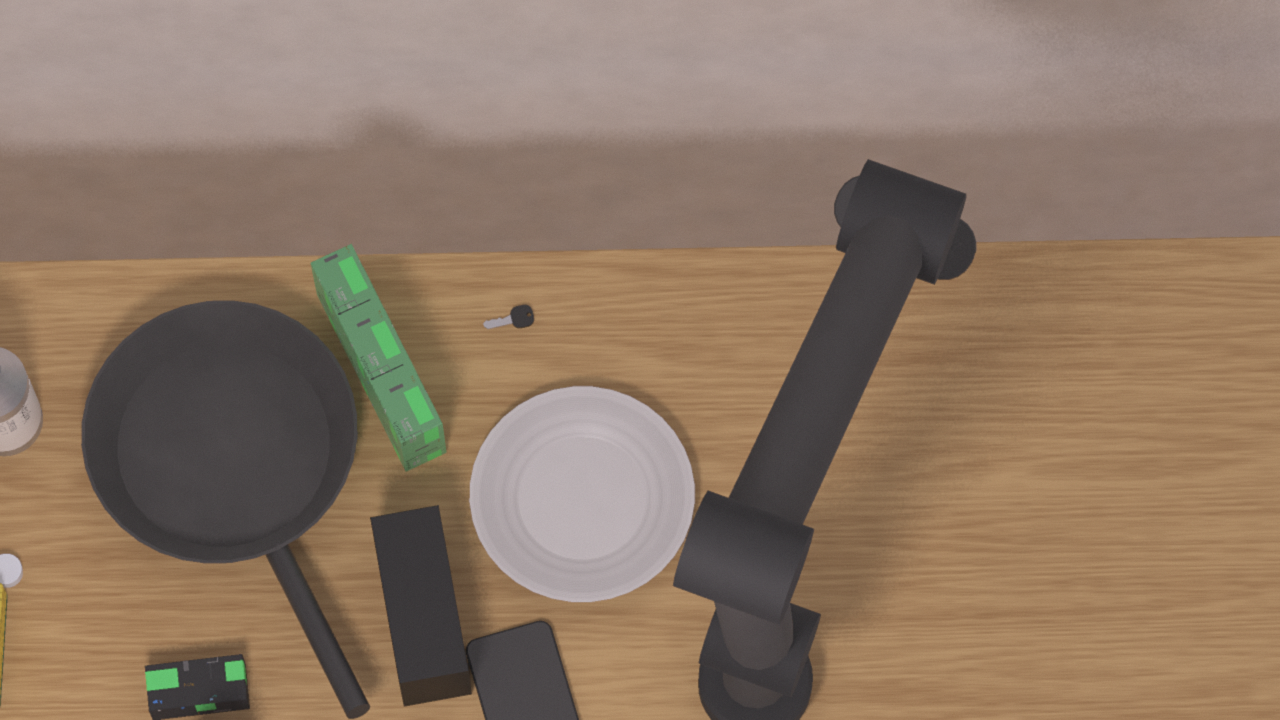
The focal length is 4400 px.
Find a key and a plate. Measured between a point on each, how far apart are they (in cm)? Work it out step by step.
Key: pixel (514, 318), depth: about 389.3 cm
Plate: pixel (582, 494), depth: about 384.1 cm
Gap in the image plane: about 16.6 cm
Depth gap = 389.3 - 384.1 = 5.2 cm
Distance = sqrt(gap in the image plane^2 + depth gap^2) = sqrt(16.6^2 + 5.2^2) = 17.4 cm
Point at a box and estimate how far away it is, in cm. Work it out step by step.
Pixel: (421, 606)
Edges: (404, 511), (437, 700)
Span in pixels = sqrt((437 - 404)^2 + (700 - 511)^2) = 192 px
True span: about 16.4 cm
Distance from the camera = focal length * true span / span in pixels = 4400 * 16.4 / 192 = 375.8 cm
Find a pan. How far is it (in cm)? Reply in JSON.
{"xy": [227, 447], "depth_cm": 385.4}
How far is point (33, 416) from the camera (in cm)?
381.8
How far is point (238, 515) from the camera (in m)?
3.835
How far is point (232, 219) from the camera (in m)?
4.353
